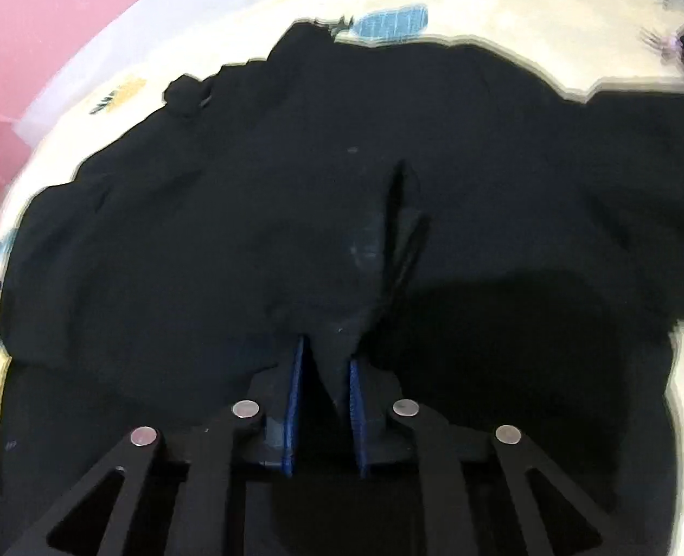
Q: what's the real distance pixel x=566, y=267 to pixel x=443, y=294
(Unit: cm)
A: 6.1 cm
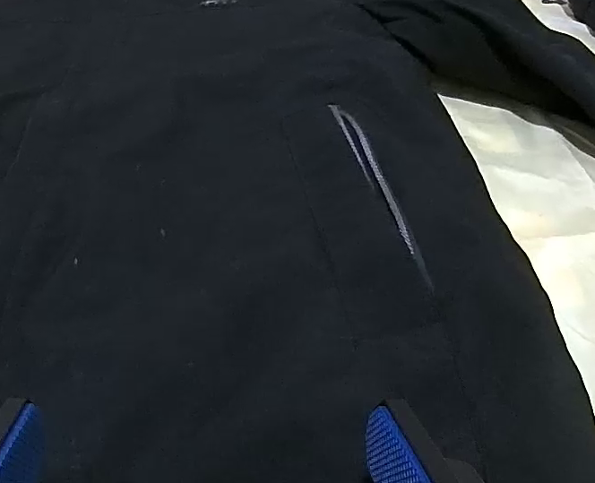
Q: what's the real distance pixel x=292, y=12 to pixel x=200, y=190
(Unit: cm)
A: 22.8 cm
